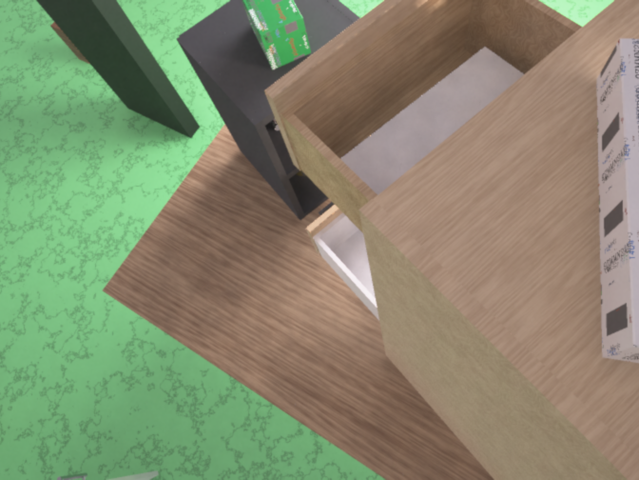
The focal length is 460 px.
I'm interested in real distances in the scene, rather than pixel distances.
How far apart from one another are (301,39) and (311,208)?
41.6 centimetres

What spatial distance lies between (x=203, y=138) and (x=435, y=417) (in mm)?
1589

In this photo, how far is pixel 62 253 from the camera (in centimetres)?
194.3

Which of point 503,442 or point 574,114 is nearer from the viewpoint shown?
point 574,114

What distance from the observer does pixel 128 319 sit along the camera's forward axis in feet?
5.85

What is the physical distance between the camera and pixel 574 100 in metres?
0.32

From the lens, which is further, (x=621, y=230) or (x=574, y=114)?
(x=574, y=114)

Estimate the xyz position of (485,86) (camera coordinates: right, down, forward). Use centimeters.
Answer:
(16.1, -15.0, 44.9)

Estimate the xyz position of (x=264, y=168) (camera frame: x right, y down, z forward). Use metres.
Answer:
(-0.120, -0.156, 1.004)

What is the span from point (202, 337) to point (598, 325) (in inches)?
34.89

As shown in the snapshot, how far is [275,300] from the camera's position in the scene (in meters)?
1.03

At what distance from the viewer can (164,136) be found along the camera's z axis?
2091mm

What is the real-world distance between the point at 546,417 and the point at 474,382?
0.362 feet

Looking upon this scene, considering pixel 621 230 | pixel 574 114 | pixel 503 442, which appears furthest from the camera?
pixel 503 442

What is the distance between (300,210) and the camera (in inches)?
41.67

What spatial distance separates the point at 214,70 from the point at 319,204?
40.1 cm

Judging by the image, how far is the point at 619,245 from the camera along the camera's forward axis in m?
0.25

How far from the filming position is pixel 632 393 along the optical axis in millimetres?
250

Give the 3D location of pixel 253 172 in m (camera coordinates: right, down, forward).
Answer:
(-0.168, -0.170, 1.167)

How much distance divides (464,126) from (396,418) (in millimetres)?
718

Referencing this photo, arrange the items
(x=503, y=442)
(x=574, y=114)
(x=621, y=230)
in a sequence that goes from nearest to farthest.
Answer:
(x=621, y=230) → (x=574, y=114) → (x=503, y=442)

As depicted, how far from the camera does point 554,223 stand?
0.956 ft
